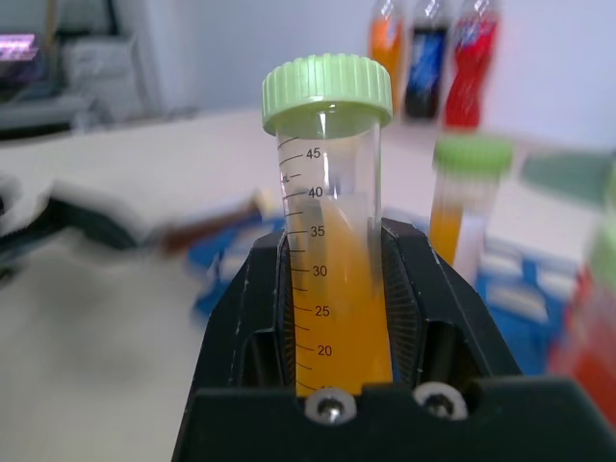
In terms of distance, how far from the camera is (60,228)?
20.3 cm

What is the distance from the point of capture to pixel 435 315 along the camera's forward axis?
2.59 inches

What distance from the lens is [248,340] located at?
0.212 ft

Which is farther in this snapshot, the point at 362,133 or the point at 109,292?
the point at 109,292

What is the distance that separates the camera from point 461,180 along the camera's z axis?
0.173 metres

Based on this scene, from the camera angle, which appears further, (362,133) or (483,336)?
(362,133)

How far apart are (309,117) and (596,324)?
0.315 ft

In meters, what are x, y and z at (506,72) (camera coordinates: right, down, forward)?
(0.322, -0.251, 0.603)

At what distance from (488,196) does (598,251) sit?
77 millimetres

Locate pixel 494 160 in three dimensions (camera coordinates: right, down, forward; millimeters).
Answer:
(81, -30, 163)

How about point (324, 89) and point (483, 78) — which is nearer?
point (324, 89)

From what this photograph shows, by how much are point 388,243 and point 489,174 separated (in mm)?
98

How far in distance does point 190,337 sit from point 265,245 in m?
0.164

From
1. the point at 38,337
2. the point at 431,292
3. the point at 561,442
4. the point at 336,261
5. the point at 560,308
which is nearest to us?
the point at 561,442

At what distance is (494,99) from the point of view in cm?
63.3

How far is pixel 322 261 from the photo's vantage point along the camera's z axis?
9.3cm

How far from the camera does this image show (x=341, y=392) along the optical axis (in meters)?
0.055

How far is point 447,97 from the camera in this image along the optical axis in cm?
66.5

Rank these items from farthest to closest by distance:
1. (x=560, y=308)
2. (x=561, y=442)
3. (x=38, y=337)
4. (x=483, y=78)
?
(x=483, y=78) > (x=38, y=337) > (x=560, y=308) > (x=561, y=442)

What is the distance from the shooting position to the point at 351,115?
0.088 meters

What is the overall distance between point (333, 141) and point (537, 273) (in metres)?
0.181

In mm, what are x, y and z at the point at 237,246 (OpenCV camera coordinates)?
(-43, 11, 243)

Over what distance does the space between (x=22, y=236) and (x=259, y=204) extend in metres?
0.181
